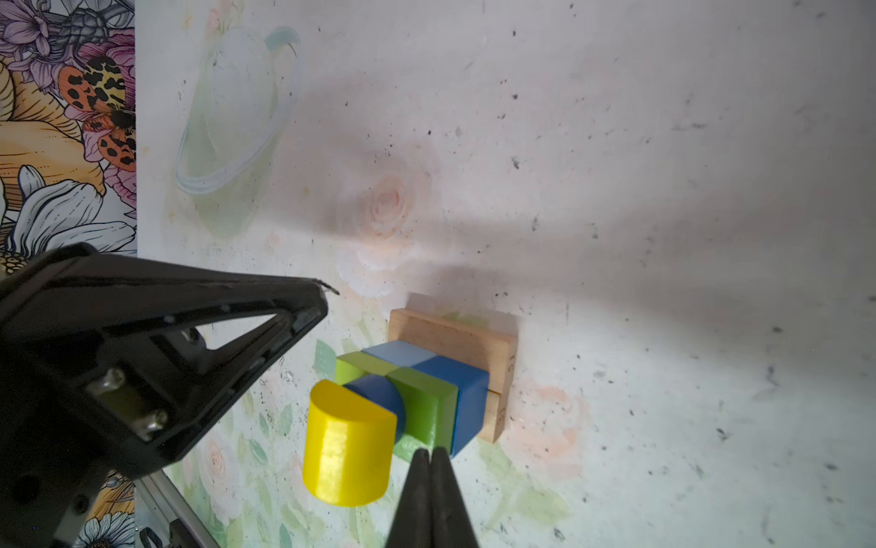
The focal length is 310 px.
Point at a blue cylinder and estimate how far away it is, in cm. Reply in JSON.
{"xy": [372, 387], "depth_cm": 12.1}
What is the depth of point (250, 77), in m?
0.288
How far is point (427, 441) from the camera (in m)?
0.119
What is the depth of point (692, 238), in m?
0.118
